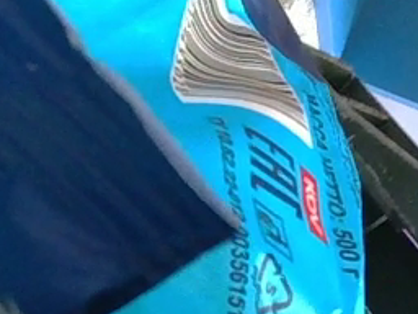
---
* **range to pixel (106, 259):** 8.0 cm.
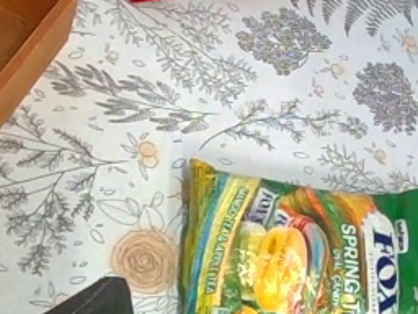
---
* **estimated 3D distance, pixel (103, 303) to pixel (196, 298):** 27.1 cm.
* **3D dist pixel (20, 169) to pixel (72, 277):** 6.9 cm.
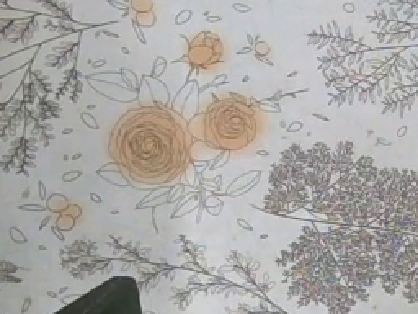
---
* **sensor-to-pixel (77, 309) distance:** 12.3 cm.
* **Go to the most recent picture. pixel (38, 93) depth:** 34.6 cm.
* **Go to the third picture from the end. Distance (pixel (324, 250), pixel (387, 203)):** 11.4 cm.
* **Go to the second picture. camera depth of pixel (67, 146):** 43.0 cm.
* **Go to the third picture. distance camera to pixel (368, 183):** 36.1 cm.
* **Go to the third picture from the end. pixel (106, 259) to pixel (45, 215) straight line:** 0.8 cm.
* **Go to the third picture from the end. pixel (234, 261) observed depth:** 8.5 cm.
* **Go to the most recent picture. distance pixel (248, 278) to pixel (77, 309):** 22.7 cm.
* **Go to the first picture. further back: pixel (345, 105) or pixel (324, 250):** Pixel (345, 105).
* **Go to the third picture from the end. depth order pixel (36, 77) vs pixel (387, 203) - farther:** Pixel (387, 203).
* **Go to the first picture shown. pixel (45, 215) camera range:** 8.1 cm.
